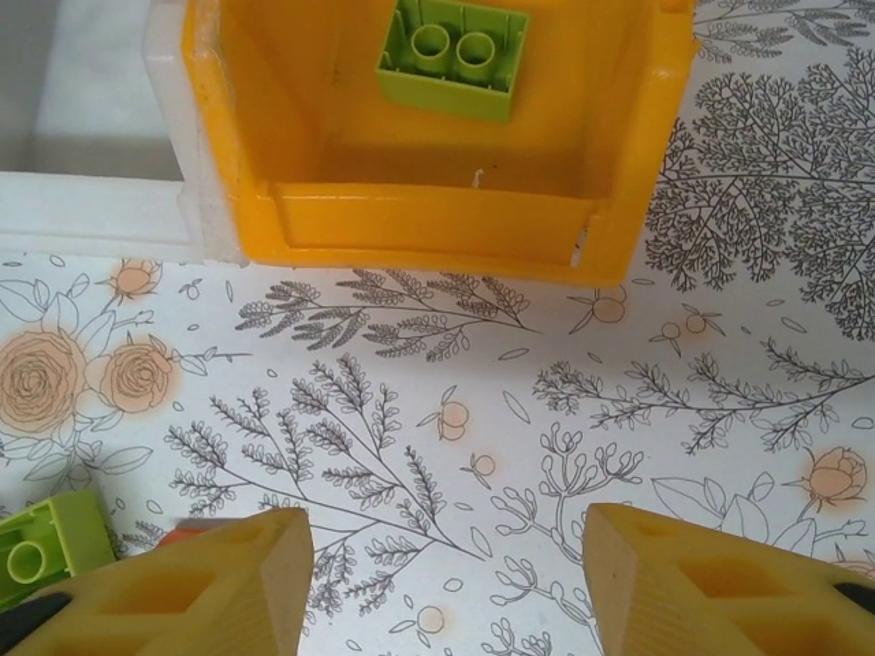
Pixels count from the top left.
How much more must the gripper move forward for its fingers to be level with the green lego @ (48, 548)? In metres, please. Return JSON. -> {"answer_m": 0.058}
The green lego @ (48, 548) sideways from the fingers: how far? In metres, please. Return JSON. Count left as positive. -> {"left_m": 0.130}
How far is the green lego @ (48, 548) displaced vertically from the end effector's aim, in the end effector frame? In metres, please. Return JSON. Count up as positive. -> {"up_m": -0.067}
